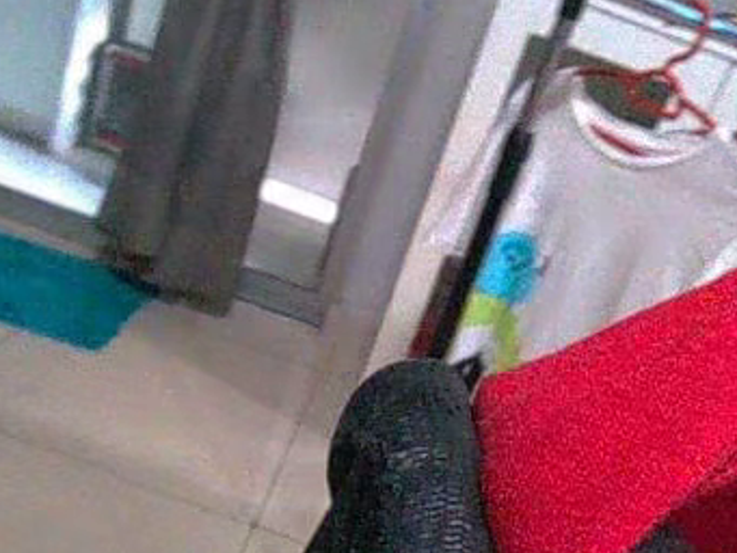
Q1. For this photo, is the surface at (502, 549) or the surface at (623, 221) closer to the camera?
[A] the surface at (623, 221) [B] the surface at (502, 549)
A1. [B]

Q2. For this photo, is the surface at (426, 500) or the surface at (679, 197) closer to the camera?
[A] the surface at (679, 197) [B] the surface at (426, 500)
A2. [B]

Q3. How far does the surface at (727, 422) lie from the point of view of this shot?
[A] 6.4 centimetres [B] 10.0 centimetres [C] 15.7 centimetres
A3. [A]

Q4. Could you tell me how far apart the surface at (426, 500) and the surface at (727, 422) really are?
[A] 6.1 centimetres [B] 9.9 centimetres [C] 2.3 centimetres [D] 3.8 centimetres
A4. [C]

